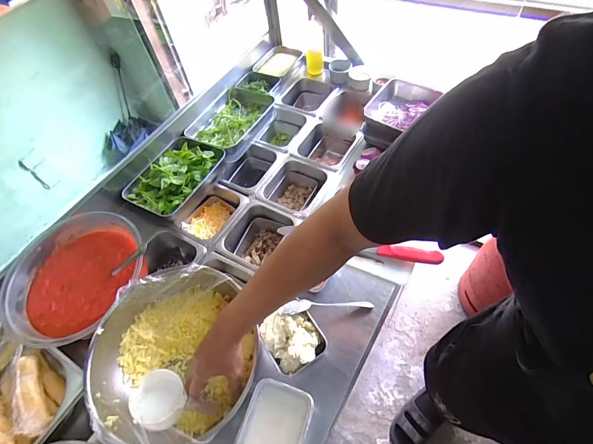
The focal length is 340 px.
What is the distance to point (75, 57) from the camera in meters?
1.56

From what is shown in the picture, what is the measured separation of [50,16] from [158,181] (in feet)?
3.47

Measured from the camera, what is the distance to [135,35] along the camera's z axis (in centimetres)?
156.7

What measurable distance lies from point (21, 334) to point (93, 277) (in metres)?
0.16

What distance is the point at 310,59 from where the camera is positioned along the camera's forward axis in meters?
1.10

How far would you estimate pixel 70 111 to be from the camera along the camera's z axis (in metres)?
1.72

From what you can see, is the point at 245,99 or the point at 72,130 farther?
the point at 72,130

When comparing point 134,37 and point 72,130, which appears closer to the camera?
point 134,37

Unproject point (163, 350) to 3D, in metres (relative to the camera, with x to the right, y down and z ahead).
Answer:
(-0.267, 0.257, 0.679)

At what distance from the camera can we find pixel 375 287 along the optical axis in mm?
729

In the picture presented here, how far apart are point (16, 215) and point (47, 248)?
1311 millimetres

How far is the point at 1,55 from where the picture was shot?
136.6cm

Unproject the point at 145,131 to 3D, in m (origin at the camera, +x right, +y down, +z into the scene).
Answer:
(-0.924, -0.555, 2.073)

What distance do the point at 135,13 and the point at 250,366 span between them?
5.245 ft

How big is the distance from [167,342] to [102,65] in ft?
5.20

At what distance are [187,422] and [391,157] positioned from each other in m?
0.58

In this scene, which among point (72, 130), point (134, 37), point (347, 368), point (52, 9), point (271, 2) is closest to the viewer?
point (347, 368)

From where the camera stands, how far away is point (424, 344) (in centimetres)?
141.3

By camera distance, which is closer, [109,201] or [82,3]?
[109,201]

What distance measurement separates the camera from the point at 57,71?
5.110ft

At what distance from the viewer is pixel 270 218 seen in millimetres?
907

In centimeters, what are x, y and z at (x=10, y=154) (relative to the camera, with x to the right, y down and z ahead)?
(-138.0, -32.4, 162.1)

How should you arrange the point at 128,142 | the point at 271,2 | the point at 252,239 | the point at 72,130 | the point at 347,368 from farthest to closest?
the point at 128,142, the point at 72,130, the point at 271,2, the point at 252,239, the point at 347,368
